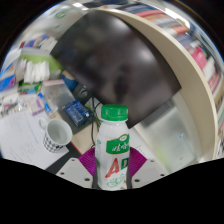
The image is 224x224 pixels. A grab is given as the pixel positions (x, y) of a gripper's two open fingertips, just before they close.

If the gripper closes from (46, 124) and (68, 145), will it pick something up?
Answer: Yes

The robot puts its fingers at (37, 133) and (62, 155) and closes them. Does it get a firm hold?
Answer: No

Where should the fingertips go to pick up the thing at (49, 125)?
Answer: [[45, 124], [68, 145]]

